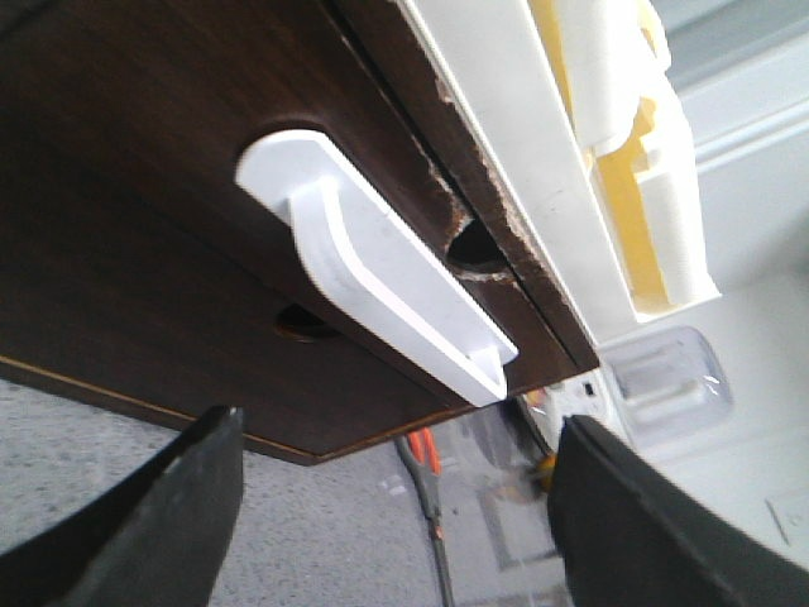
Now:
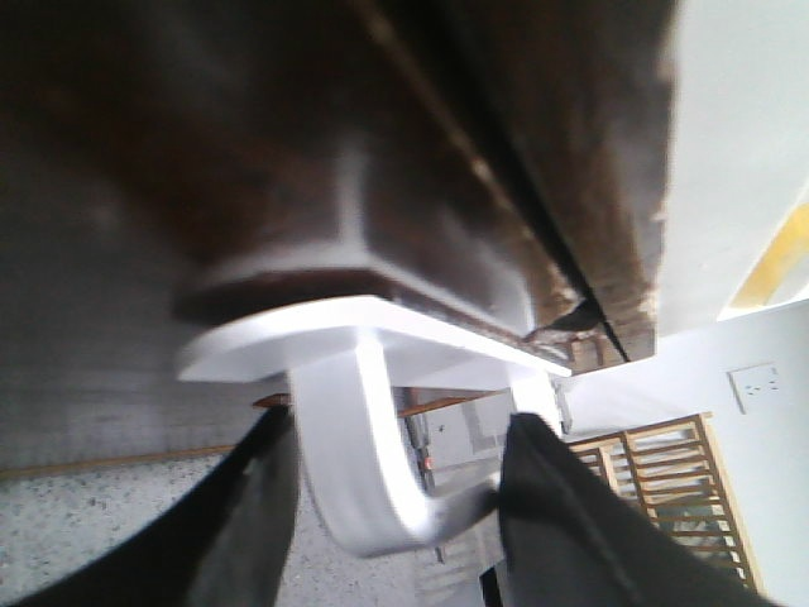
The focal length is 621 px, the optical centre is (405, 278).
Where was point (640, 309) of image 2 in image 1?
[511, 229]
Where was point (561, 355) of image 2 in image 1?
[496, 316]
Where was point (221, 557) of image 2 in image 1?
on the gripper
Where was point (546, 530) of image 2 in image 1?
on the gripper
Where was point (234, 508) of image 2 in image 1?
on the gripper
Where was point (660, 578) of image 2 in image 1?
on the gripper
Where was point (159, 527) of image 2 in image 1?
on the gripper
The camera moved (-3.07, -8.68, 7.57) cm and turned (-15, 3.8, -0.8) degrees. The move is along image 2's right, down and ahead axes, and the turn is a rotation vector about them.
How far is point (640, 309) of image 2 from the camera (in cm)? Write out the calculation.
In image 1: (511, 229)
Lens distortion: small
Corrected for the turn = (511, 229) rotated by (15, -3.8, 0.8) degrees = (475, 61)
Parallax in y = 61 − 309 = -248 px
Pixels from centre = 61 − 278 = -217 px
Depth = (focal length × move down − pixels from centre × move ahead) ÷ parallax = (621 × (-8.68) − (-217) × 7.57) ÷ (-248) = (-5390.28 − (-1642.69)) ÷ (-248) = -3747.59 ÷ (-248) = 15.1 cm
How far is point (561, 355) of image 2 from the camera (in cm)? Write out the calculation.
In image 1: (496, 316)
Lens distortion: small
Corrected for the turn = (496, 316) rotated by (15, -3.8, 0.8) degrees = (456, 153)
Parallax in y = 153 − 355 = -202 px
Pixels from centre = 153 − 278 = -125 px
Depth = (focal length × move down − pixels from centre × move ahead) ÷ parallax = (621 × (-8.68) − (-125) × 7.57) ÷ (-202) = (-5390.28 − (-946.25)) ÷ (-202) = -4444.03 ÷ (-202) = 22.0 cm
